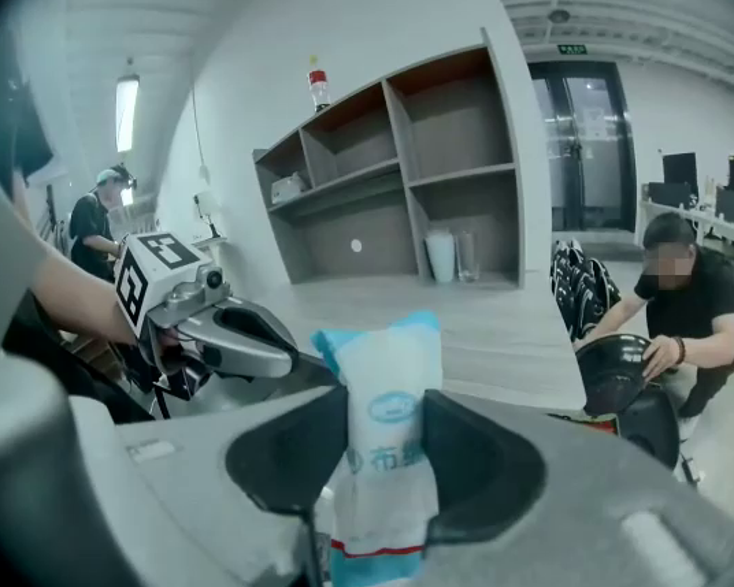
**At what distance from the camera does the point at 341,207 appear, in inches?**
Somewhere near 29.4 in.

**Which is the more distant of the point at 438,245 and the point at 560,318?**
The point at 438,245 is the farther one.

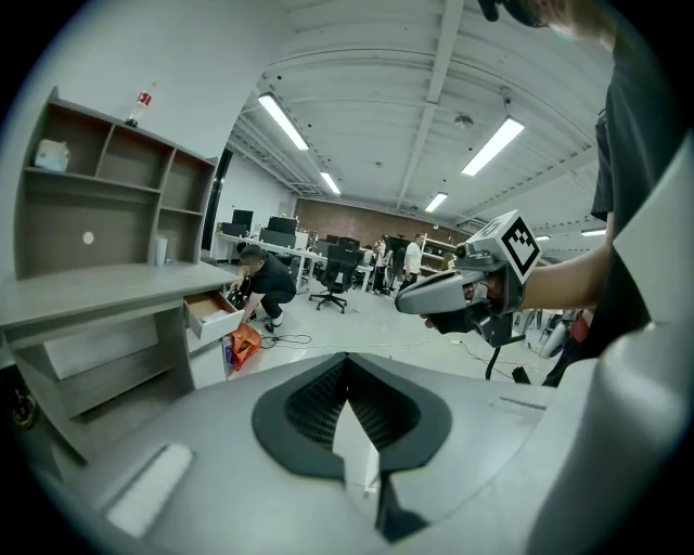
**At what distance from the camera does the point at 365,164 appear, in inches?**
Somewhere near 125.2 in.

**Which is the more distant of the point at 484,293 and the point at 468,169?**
The point at 468,169 is the farther one.

